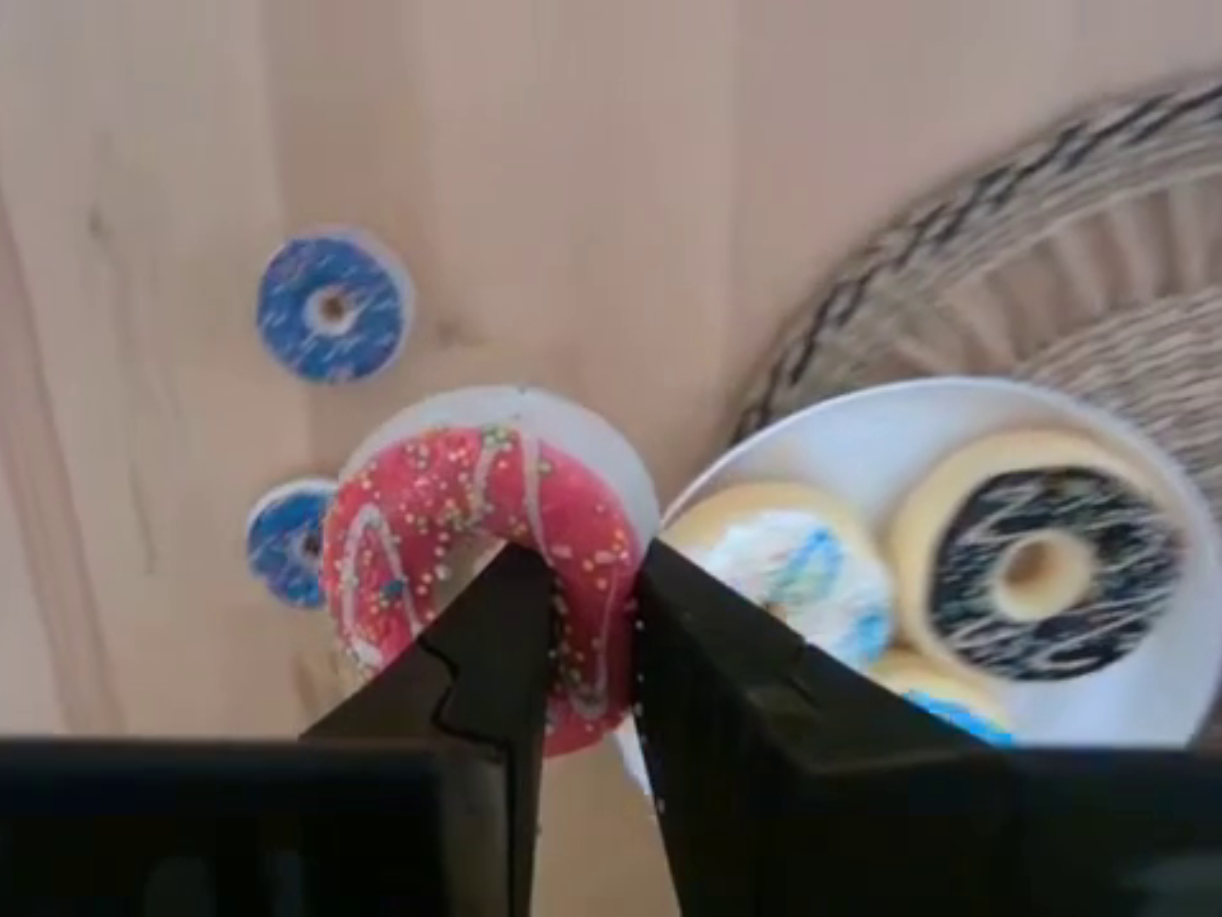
A gripper closing on the chocolate donut near (1037, 538) needs an opening of about 8.3 centimeters.
The scene depth at the chocolate donut near (1037, 538) is 24.4 centimeters.
